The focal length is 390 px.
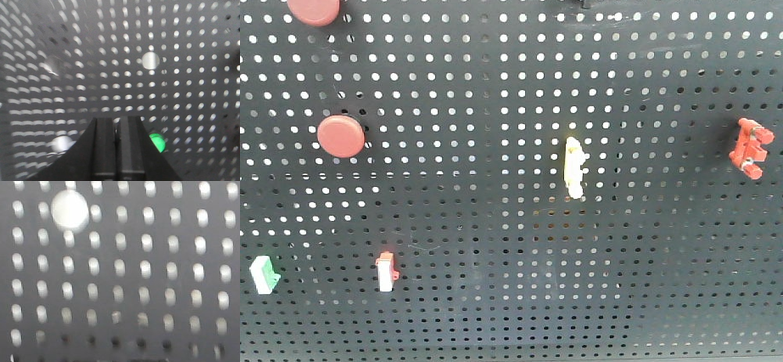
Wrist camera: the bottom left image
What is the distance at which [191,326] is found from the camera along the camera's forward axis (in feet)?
0.722

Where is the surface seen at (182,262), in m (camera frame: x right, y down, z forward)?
(0.035, -0.005, 0.217)

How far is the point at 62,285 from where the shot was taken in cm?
22.2

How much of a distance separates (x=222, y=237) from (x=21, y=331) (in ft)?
0.416

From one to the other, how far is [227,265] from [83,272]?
0.265ft

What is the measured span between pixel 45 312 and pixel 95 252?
0.045m

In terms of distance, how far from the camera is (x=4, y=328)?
0.742 ft

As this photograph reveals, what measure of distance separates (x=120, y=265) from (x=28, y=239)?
0.177 feet

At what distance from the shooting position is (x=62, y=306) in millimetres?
223

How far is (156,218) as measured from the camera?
0.709ft

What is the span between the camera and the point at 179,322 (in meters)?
0.220

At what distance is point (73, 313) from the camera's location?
0.732 feet

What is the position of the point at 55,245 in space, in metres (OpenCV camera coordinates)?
(-0.037, -0.015, 0.220)

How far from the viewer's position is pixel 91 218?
21.8 centimetres

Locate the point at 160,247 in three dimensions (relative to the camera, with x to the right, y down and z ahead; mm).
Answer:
(23, -14, 217)

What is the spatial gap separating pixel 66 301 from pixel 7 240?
0.158ft

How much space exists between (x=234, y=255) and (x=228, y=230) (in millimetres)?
14

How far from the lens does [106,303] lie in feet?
0.727
